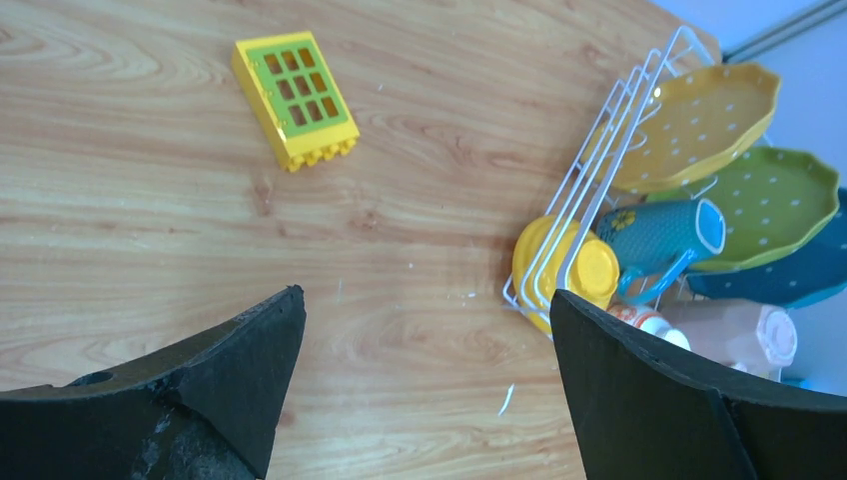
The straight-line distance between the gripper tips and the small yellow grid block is 26.2 cm.
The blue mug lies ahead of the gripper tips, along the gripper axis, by 19.3 cm.
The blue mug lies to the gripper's right.
